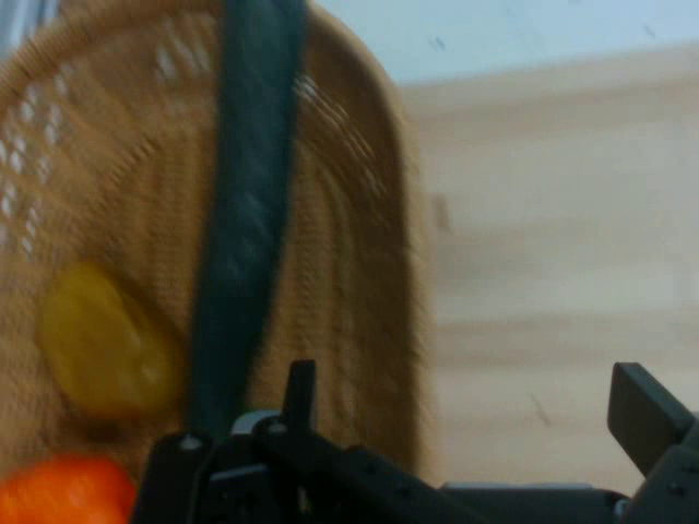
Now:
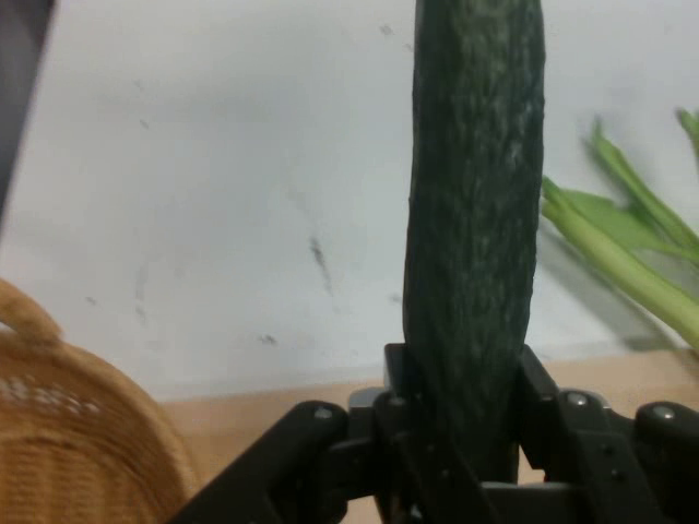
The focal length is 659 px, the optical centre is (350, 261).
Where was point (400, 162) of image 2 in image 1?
out of view
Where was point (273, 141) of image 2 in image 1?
out of view
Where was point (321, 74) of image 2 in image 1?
out of view
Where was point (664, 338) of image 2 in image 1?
out of view
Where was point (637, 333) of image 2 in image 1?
out of view
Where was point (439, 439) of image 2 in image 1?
on the gripper
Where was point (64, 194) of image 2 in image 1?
out of view
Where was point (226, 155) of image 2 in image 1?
out of view
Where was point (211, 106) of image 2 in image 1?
out of view
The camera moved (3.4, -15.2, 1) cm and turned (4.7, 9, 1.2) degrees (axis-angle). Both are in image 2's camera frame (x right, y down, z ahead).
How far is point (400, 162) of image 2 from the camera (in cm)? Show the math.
Same point in image 1: out of view, so can't triangulate
Estimated depth ~ 44.8 cm
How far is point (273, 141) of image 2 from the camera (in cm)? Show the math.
Same point in image 1: out of view, so can't triangulate
Estimated depth ~ 46.2 cm
